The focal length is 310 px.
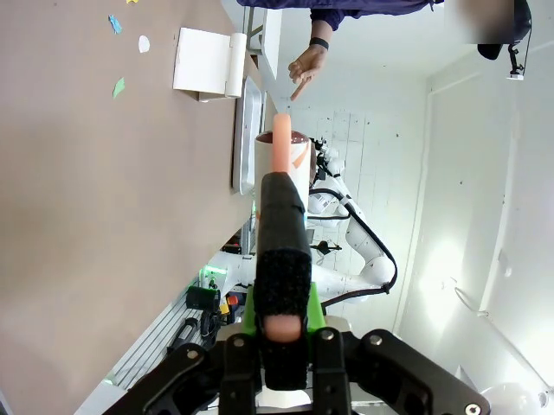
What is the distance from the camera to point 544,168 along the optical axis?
149.9 centimetres

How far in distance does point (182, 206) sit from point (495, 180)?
8.165ft

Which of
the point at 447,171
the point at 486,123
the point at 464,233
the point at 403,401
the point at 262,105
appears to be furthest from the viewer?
the point at 447,171

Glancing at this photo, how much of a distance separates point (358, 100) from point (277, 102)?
1.047m

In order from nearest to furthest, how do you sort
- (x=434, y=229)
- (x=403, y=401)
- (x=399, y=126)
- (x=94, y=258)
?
(x=403, y=401), (x=94, y=258), (x=434, y=229), (x=399, y=126)

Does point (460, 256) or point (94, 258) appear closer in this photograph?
point (94, 258)

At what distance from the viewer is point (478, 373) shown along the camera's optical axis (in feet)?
6.535

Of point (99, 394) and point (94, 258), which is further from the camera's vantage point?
point (99, 394)

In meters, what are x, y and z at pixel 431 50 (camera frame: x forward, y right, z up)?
(2.675, 1.557, 1.815)

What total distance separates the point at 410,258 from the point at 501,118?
249.1 cm

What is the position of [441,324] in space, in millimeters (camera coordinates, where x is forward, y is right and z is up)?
(2897, 1667, -1068)

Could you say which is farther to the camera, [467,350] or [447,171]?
[447,171]

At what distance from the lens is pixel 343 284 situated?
1.060 m

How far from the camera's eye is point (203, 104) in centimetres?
56.7

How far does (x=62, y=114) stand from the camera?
0.680 ft

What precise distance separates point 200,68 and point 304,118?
3.601 meters

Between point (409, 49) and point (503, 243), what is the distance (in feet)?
7.282

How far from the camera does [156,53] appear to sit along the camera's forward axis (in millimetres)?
346

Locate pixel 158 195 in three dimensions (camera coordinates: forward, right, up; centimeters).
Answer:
(42.9, -18.1, 4.0)

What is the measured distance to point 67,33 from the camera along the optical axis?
7.16 inches

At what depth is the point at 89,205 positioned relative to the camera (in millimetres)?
267

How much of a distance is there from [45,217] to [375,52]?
3740 millimetres

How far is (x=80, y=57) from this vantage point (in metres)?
0.209
